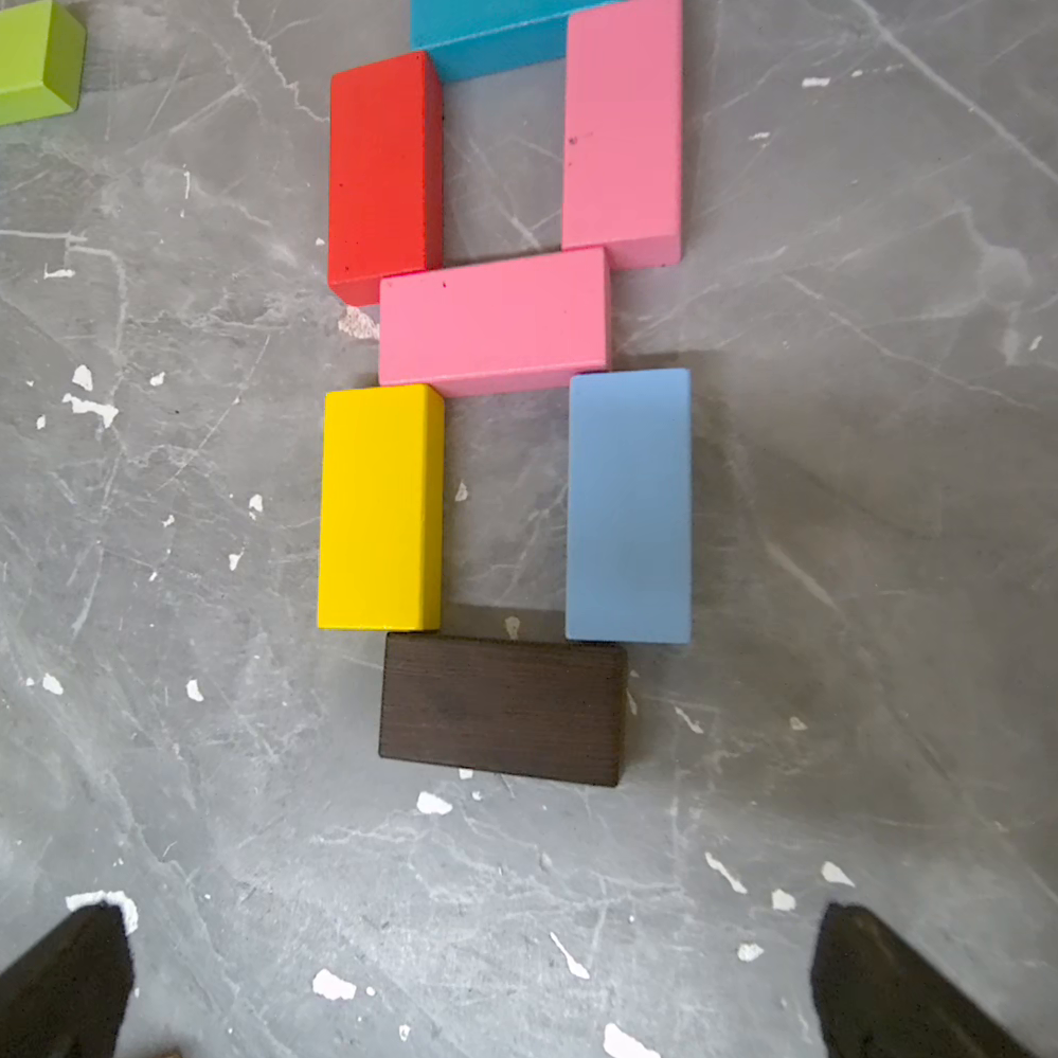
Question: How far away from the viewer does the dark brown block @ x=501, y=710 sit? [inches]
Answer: Roughly 6.7 inches from the viewpoint.

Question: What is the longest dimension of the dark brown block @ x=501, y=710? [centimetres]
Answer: Probably 5.8 centimetres.

